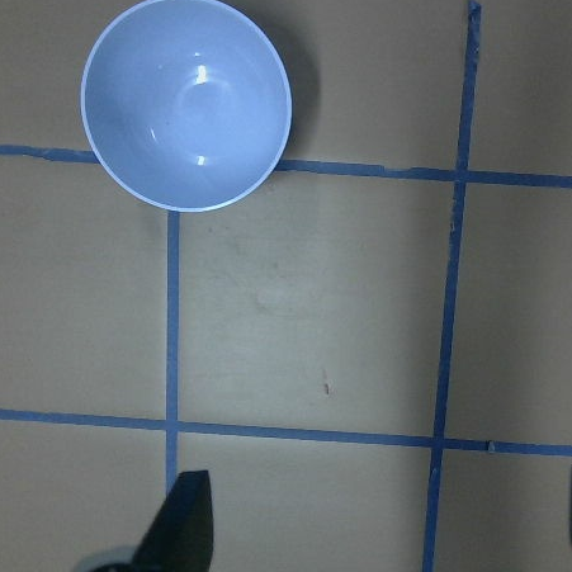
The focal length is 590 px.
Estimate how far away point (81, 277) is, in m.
0.510
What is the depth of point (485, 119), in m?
0.483
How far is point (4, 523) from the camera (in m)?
0.552
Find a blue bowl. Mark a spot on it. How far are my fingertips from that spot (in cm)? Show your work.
Where the fingertips would meet: pixel (386, 480), depth ≈ 16.0 cm
Blue bowl: pixel (187, 102), depth ≈ 47.4 cm
Ahead = object depth - fingertip depth = 47.4 - 16.0 = 31.4 cm
Right of the fingertips ≈ -13.6 cm
Down from the fingertips ≈ -19.3 cm
Total distance = sqrt(ahead^2 + right^2 + down^2) = sqrt(31.4^2 + (-13.6)^2 + (-19.3)^2) = 39.3 cm
